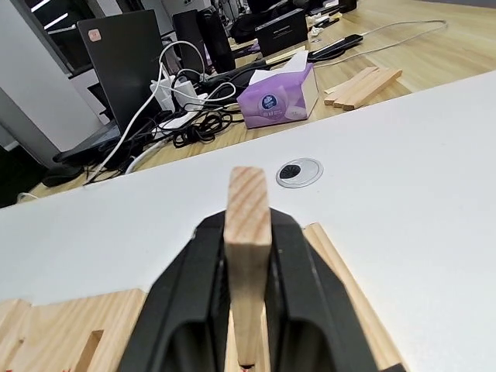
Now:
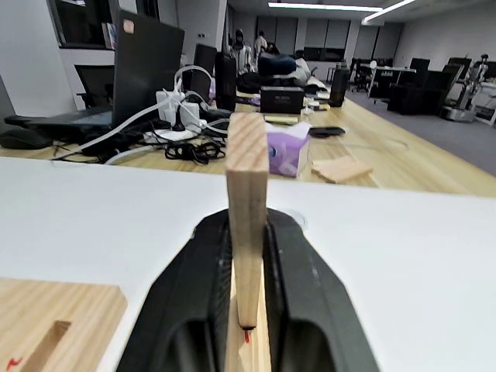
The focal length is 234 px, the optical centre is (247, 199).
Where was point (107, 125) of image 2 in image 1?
[118, 136]
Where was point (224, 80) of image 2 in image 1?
[213, 40]
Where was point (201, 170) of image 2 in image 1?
[208, 148]
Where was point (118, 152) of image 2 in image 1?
[133, 158]
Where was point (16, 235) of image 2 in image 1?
[67, 261]
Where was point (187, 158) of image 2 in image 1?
[194, 140]
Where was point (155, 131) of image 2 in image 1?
[159, 125]
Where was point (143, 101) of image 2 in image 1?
[143, 99]
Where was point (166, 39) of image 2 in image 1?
[136, 25]
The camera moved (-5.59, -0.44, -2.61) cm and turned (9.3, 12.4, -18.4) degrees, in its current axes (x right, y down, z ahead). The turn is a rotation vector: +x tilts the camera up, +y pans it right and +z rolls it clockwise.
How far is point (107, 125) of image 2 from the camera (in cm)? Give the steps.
In image 1: (118, 136)
Lens distortion: small
Corrected for the turn = (118, 136) rotated by (-9.3, -12.4, 18.4) degrees = (76, 120)
Parallax in x = 76 - 107 = -31 px
Pixels from centre = 76 - 247 = -171 px
Depth = (focal length × move right - pixels from centre × move ahead) / parallax = (234 × (-5.59) - (-171) × (-2.61)) / (-31) = (-1308.06 - 446.31) / (-31) = -1754.37 / (-31) = 56.6 cm
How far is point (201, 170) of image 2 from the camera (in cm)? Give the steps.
In image 1: (208, 148)
Lens distortion: small
Corrected for the turn = (208, 148) rotated by (-9.3, -12.4, 18.4) degrees = (169, 166)
Parallax in x = 169 - 201 = -32 px
Pixels from centre = 169 - 247 = -78 px
Depth = (focal length × move right - pixels from centre × move ahead) / parallax = (234 × (-5.59) - (-78) × (-2.61)) / (-32) = (-1308.06 - 203.58) / (-32) = -1511.64 / (-32) = 47.2 cm
